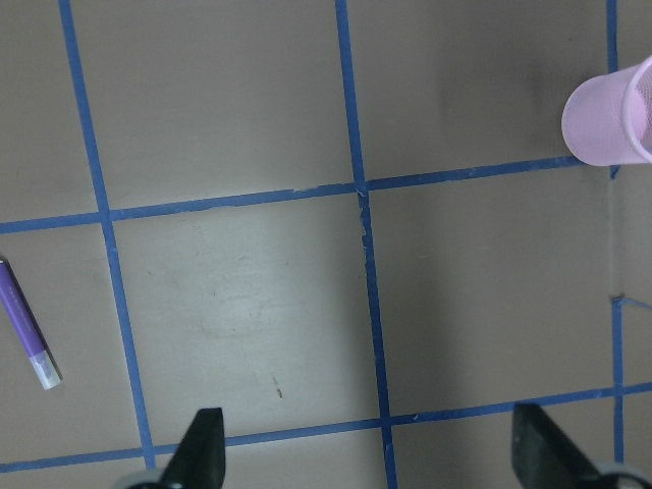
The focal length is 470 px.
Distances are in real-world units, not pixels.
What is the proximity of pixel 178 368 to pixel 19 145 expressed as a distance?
0.829ft

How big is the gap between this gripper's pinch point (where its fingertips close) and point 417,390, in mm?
336

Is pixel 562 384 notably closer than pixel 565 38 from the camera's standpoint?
No

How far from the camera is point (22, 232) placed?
1.441 ft

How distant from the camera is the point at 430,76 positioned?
1.408 ft

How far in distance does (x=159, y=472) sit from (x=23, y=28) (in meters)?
0.438

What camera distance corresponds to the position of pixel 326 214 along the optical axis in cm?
44.5

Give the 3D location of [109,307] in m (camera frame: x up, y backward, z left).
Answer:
(-0.058, -0.453, 0.210)

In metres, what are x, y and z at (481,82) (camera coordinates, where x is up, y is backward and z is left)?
(0.150, -0.431, -0.139)

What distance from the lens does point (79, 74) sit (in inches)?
16.50

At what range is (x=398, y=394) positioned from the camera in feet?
1.560

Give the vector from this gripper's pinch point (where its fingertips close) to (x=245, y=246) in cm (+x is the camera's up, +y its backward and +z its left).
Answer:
(5.8, -28.7, 9.2)

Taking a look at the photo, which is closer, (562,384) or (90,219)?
(90,219)

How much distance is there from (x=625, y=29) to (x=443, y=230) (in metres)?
0.244

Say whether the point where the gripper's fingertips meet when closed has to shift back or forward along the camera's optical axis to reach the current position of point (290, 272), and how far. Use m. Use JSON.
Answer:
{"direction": "forward", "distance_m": 0.293}

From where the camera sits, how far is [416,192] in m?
0.445

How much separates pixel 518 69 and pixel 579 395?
12.94 inches

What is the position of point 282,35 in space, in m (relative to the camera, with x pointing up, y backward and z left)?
(0.188, -0.420, 0.041)

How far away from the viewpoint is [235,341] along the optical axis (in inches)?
18.19

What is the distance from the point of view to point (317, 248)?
0.450 metres

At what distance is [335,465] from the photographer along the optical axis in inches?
19.11

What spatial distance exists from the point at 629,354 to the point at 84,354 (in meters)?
0.542

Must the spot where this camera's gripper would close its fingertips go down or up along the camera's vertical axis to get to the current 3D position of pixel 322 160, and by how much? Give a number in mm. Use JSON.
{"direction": "up", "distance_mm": 137}

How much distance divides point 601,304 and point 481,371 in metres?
0.136
